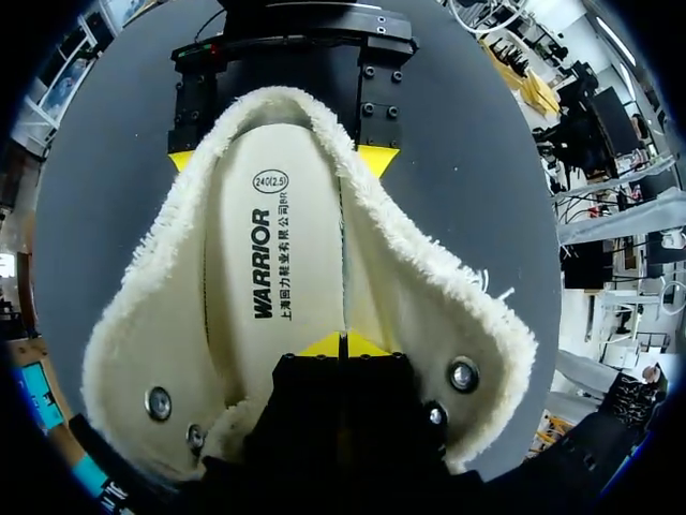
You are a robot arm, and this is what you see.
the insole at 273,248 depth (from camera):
3.9 inches.
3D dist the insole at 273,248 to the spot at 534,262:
8.8 inches.
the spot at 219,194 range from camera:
3.6 inches.
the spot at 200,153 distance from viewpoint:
2.8 inches.
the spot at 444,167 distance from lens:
5.8 inches.
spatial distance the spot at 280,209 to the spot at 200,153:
1.7 inches.
